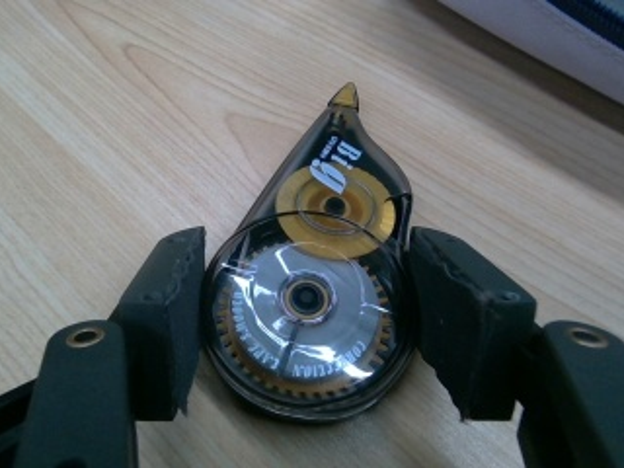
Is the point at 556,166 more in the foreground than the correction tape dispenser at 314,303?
no

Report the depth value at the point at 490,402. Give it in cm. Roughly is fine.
about 7cm

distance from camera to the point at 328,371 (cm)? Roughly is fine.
about 8cm

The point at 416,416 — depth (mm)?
about 99mm

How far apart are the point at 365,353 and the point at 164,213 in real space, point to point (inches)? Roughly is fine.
about 3in

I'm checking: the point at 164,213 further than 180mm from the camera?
no

